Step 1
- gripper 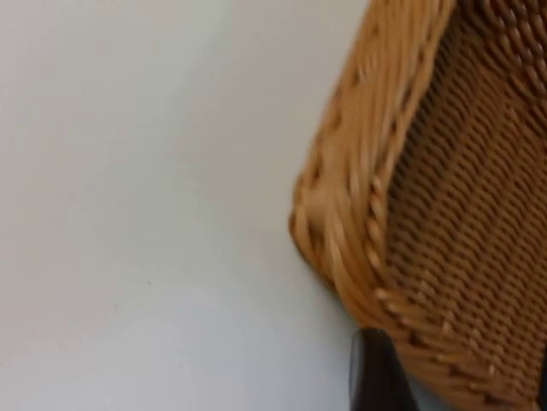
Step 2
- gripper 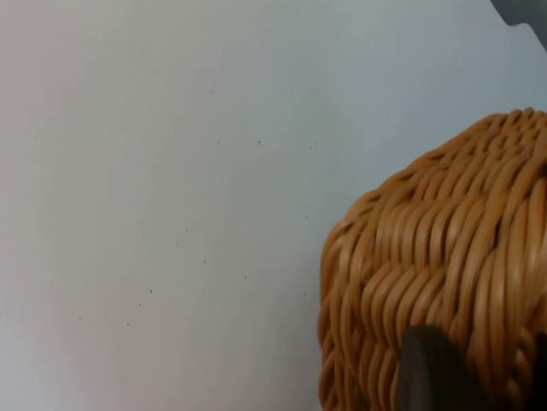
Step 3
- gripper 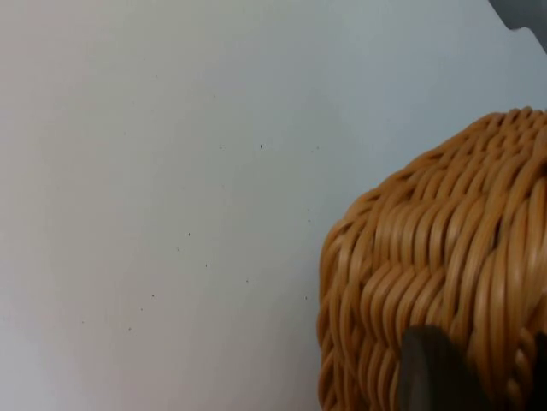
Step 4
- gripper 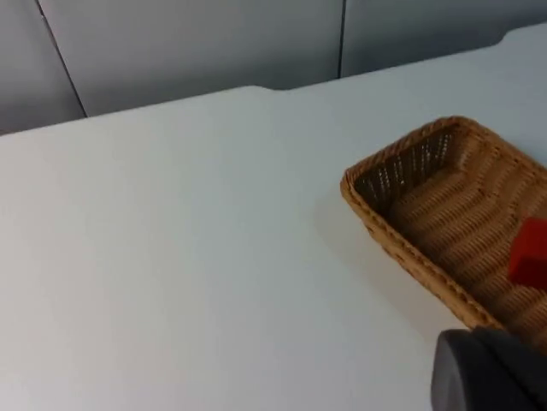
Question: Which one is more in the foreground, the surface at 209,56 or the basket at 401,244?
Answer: basket at 401,244

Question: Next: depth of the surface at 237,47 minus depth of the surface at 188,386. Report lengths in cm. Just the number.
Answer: 27.9

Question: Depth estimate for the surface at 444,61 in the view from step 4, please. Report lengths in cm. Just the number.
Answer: 79.3

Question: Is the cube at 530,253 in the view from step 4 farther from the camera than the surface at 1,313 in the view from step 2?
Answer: Yes.

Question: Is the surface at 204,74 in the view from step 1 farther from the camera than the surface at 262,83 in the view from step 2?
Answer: No.

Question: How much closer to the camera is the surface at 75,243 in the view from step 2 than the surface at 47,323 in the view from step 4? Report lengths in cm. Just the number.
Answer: 31.1

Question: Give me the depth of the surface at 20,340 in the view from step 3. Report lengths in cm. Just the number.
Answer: 22.3

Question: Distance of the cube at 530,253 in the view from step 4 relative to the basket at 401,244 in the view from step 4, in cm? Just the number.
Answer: 11.8

